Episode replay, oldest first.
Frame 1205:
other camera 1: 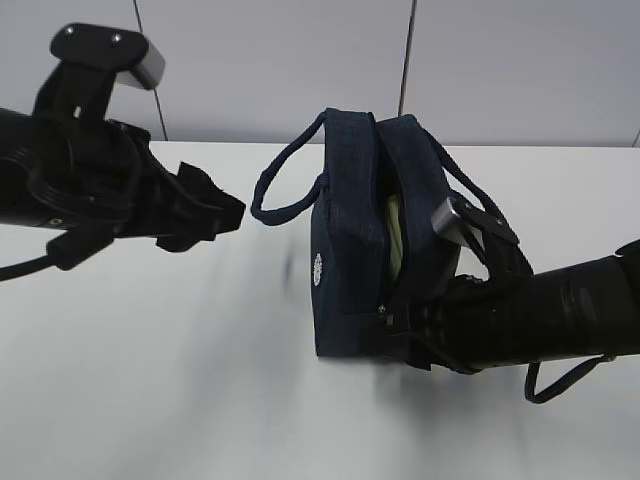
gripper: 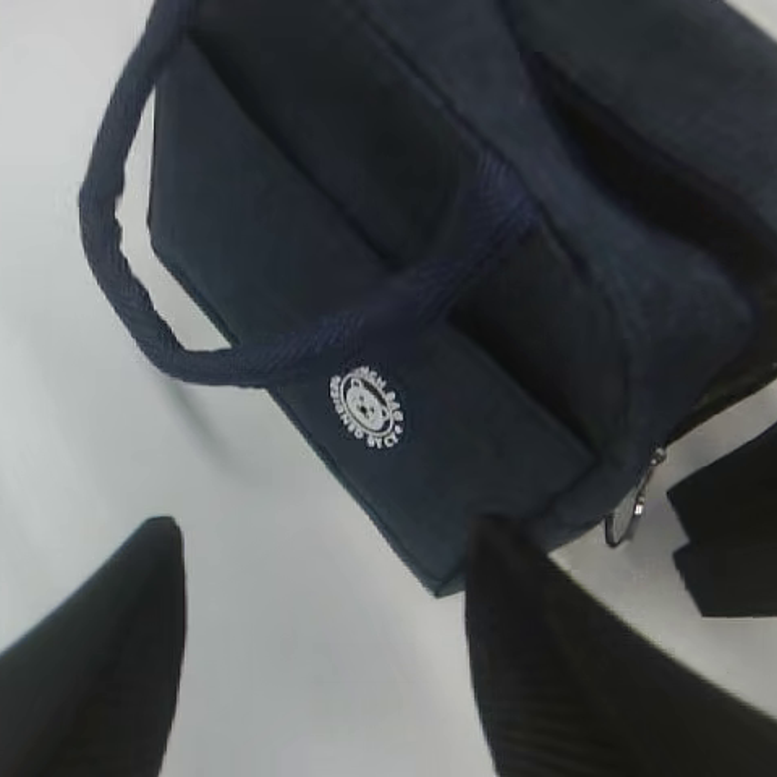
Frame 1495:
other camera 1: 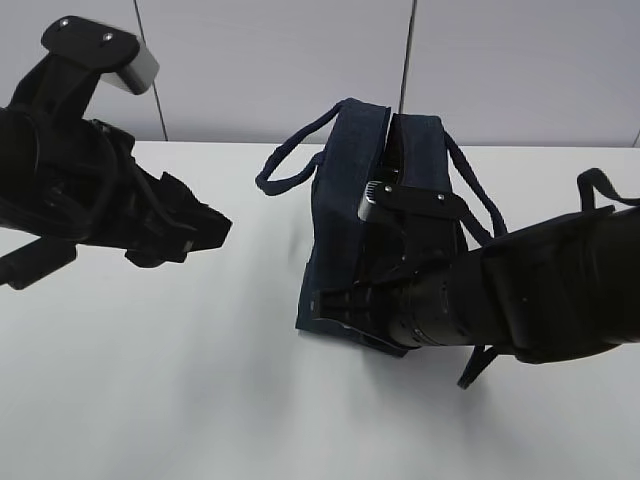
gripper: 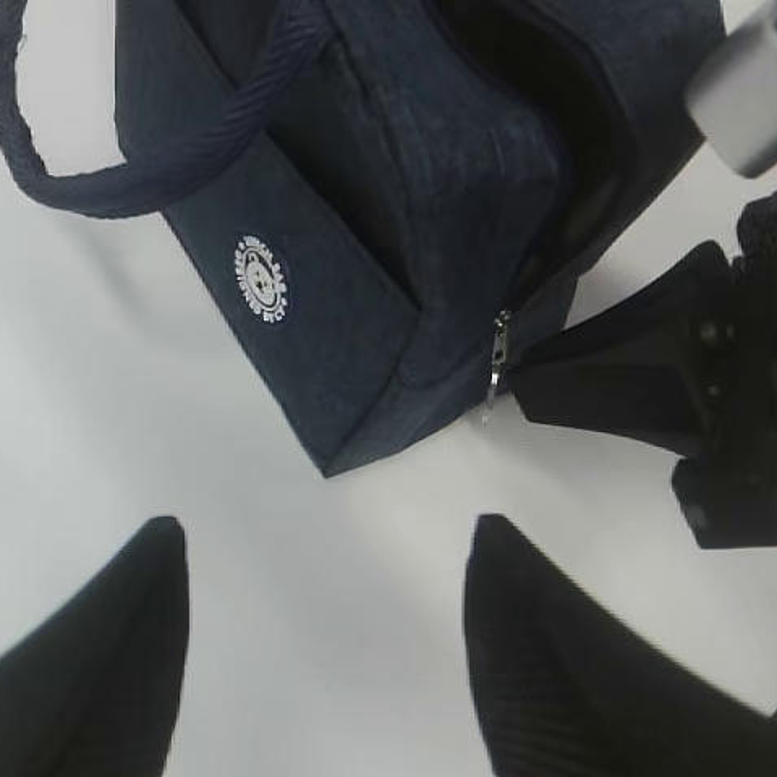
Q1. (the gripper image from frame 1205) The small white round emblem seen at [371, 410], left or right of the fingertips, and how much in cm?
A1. 1.4 right

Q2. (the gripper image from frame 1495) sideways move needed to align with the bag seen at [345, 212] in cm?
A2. 0.4 right

